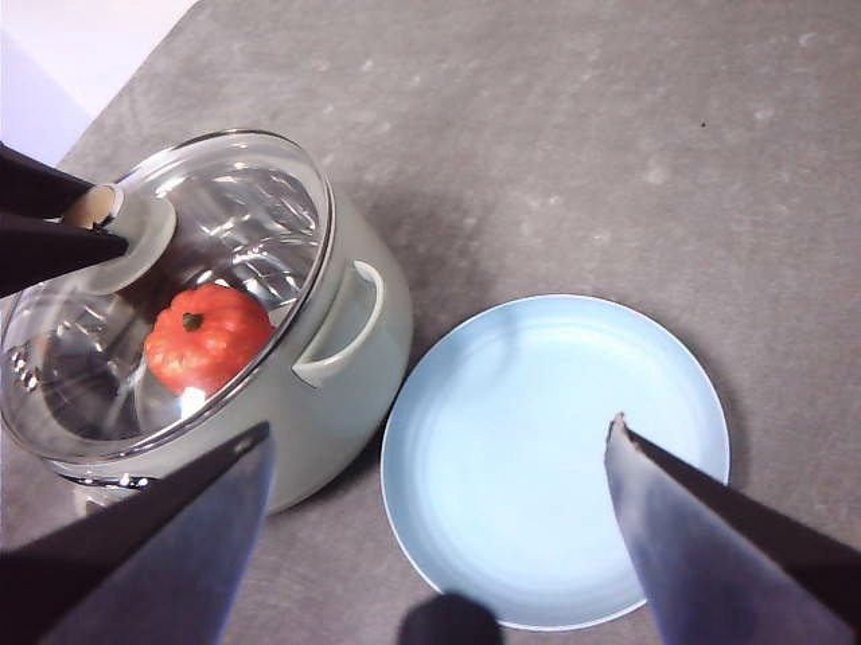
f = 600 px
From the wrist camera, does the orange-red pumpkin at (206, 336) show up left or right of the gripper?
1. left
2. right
1
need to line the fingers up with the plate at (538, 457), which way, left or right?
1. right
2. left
1
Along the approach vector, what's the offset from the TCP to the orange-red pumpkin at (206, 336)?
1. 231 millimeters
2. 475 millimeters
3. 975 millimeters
1
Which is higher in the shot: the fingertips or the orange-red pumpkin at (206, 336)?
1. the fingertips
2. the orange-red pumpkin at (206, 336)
2
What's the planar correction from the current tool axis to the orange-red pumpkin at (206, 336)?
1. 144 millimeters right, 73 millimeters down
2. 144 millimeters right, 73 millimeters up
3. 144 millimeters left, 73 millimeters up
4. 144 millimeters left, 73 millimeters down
4
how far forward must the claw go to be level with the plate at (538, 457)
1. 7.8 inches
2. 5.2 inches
1
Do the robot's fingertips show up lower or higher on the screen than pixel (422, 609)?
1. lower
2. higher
2
